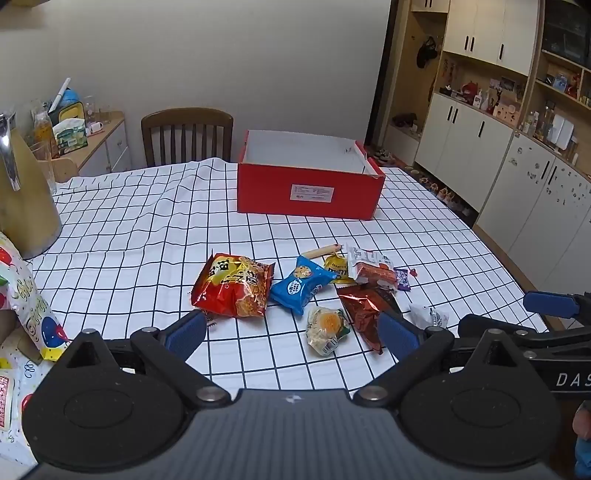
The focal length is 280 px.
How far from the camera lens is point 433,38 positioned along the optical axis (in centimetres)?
222.7

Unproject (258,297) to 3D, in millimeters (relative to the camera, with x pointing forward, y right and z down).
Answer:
(341, -42, 65)

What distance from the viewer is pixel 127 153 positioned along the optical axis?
3.650 feet

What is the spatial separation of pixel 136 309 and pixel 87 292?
103 millimetres

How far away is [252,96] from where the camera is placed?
118.1cm

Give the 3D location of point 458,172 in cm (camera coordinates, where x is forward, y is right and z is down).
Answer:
(213.7, 151.9, -67.2)

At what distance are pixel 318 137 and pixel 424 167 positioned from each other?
93.18 inches

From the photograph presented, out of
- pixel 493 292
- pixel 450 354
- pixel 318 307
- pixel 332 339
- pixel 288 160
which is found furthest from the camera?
pixel 288 160

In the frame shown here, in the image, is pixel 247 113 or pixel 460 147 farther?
pixel 460 147

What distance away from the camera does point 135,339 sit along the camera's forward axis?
0.08m

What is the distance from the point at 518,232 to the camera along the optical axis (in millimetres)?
1589

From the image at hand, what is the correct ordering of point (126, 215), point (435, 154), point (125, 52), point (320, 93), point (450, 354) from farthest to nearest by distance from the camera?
point (435, 154) → point (320, 93) → point (125, 52) → point (126, 215) → point (450, 354)

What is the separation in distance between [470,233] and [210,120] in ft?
3.64

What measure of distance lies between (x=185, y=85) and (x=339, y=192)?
1009 millimetres

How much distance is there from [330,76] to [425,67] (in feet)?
7.42

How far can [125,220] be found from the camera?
0.49 m

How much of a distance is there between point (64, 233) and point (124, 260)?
0.20 metres

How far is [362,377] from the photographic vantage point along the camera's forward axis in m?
0.31

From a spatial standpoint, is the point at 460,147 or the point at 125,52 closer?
the point at 125,52

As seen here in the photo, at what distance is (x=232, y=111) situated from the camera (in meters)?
1.21

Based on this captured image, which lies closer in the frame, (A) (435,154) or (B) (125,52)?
(B) (125,52)

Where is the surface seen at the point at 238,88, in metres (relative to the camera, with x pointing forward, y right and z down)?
(1.137, -0.253, -0.744)

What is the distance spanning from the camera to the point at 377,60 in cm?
118.8
